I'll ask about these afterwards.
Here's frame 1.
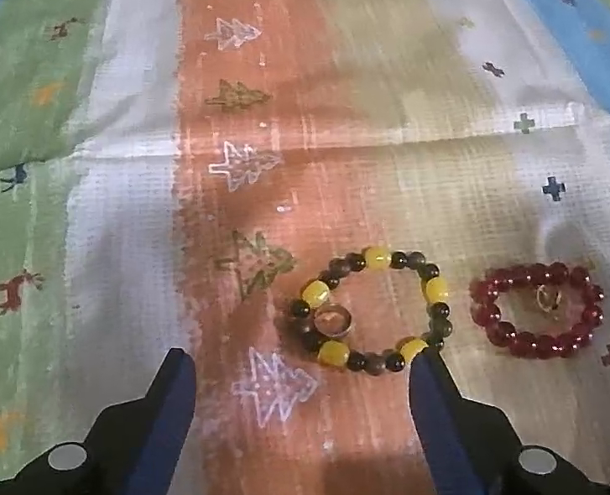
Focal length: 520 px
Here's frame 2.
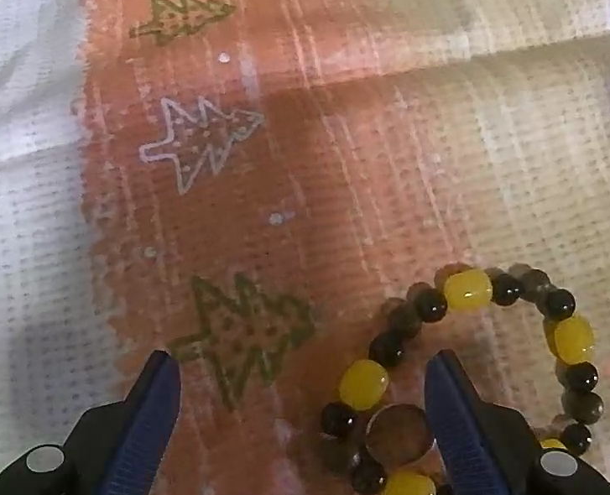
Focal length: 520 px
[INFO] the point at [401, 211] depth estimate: 15 cm
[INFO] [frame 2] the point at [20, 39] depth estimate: 19 cm
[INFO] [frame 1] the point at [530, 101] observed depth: 34 cm
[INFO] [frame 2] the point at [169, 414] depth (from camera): 11 cm
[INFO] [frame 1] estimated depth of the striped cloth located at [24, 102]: 33 cm
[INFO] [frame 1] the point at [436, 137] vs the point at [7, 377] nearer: the point at [7, 377]
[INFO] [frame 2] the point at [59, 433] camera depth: 13 cm
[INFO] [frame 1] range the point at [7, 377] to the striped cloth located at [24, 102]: 21 cm
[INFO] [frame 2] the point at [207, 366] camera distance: 14 cm
